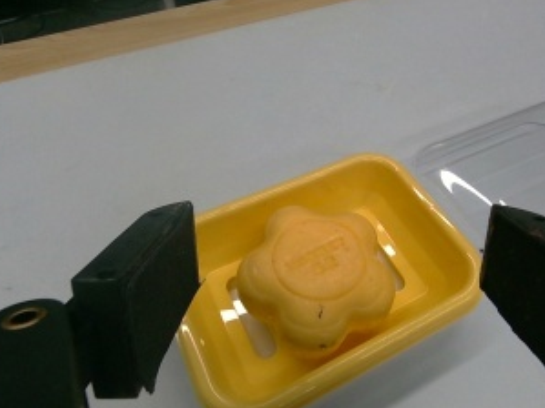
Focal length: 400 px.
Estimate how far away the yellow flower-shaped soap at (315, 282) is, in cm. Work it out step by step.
Actual size ≈ 6.0 cm
Edges: (275, 331), (367, 220)
Apparent size = √((367 - 275)² + (331 - 220)²) = 144 px
Depth = focal length · actual size / apparent size = 400 · 6.0 / 144 = 16.7 cm
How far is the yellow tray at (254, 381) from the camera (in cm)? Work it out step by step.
Actual size ≈ 12.7 cm
Edges: (182, 348), (438, 207)
Apparent size = √((438 - 182)² + (348 - 207)²) = 292 px
Depth = focal length · actual size / apparent size = 400 · 12.7 / 292 = 17.4 cm
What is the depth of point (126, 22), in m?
0.37
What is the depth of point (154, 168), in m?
0.24
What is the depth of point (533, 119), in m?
0.28
